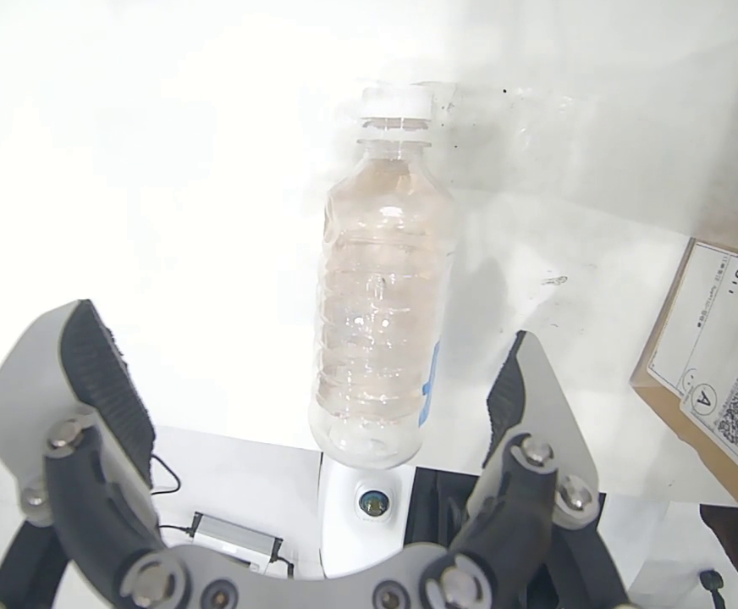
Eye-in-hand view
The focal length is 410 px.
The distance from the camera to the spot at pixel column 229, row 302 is 24.2 centimetres.
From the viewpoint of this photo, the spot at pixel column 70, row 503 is 6.3 centimetres away.
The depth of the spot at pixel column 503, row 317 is 24.7 centimetres.
